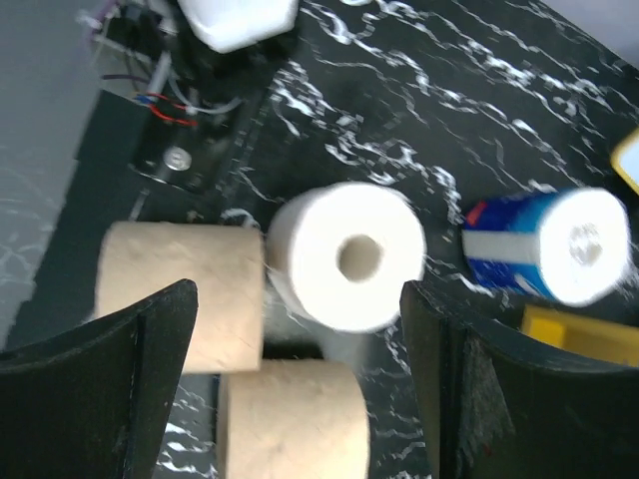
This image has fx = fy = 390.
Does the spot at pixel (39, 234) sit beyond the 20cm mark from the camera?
yes
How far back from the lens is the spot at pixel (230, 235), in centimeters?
29.0cm
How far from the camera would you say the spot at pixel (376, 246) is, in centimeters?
29.8cm
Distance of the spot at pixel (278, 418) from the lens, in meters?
0.285m
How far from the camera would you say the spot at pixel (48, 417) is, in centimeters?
6.5cm
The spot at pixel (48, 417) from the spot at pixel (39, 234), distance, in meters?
0.318m
